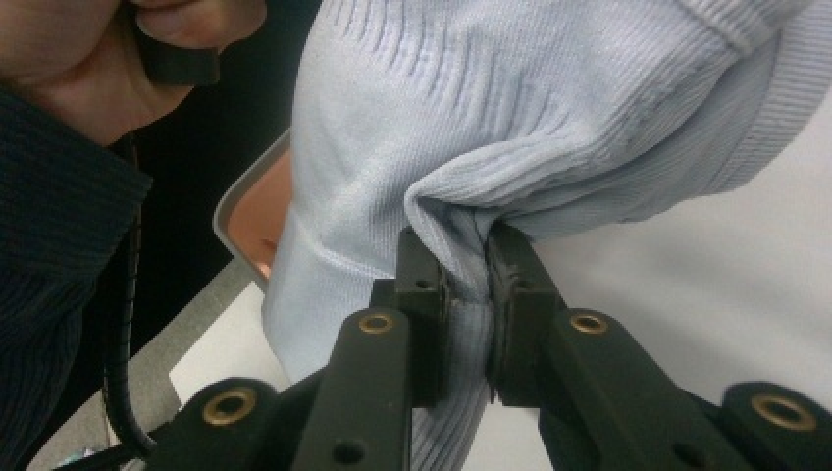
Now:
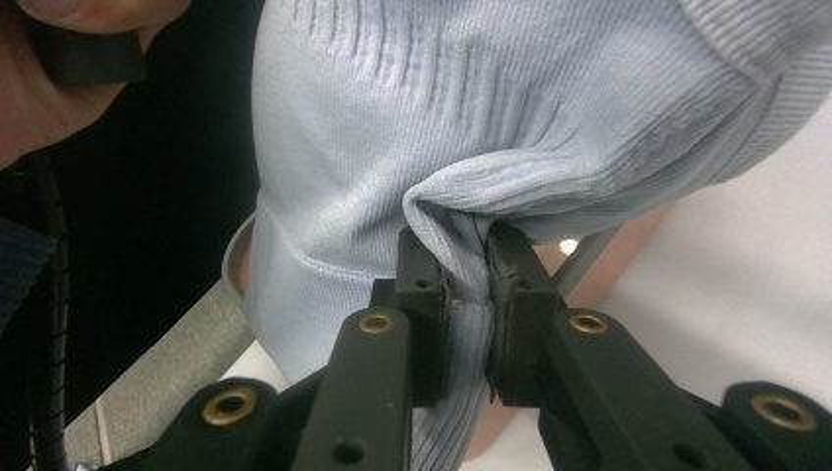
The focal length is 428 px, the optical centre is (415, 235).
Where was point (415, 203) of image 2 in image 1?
moved
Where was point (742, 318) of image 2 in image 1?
[608, 246]
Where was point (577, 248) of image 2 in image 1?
hidden
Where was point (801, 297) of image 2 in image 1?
[650, 227]
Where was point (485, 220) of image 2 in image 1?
moved
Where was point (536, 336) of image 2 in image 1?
on the gripper
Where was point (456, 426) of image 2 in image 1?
on the gripper
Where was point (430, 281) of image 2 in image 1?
on the gripper
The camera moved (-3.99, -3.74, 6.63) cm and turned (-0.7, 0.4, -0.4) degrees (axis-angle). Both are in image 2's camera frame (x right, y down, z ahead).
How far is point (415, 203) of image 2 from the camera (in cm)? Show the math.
In image 1: it moved, so can't triangulate
Depth by eye ≈ 9.5 cm
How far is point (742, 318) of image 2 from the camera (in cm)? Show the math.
In image 1: (608, 246)
Lens distortion: small
Without the rotation = (608, 246) rotated by (0.7, -0.4, 0.4) degrees = (604, 242)
Parallax in x = 604 − 742 = -138 px
Pixels from centre = 604 − 415 = 189 px
Depth = (focal length × move right − pixels from centre × move ahead) / parallax = (428 × (-3.99) − 189 × 6.63) / (-138) = (-1707.72 − 1253.07) / (-138) = -2960.79 / (-138) = 21.5 cm
